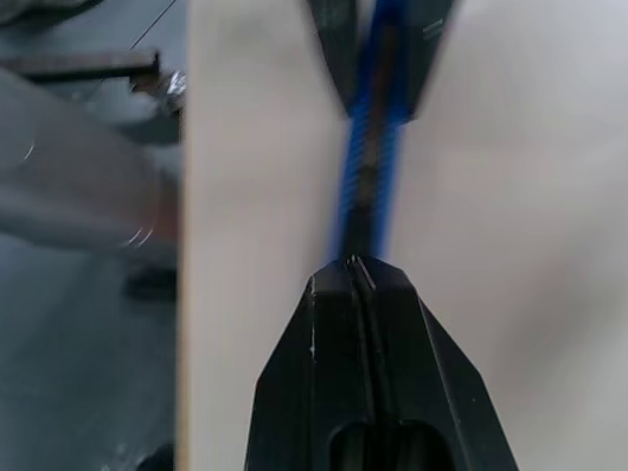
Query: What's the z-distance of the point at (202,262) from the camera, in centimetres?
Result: About 13.0 centimetres from the camera.
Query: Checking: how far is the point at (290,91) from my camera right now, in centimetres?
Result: Depth: 13.7 centimetres.
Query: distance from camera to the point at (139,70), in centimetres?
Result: About 81.3 centimetres from the camera.
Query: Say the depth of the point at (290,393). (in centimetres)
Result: Close to 6.2 centimetres.
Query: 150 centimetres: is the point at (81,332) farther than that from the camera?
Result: no
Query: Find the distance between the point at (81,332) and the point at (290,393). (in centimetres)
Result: Estimated: 88.5 centimetres.
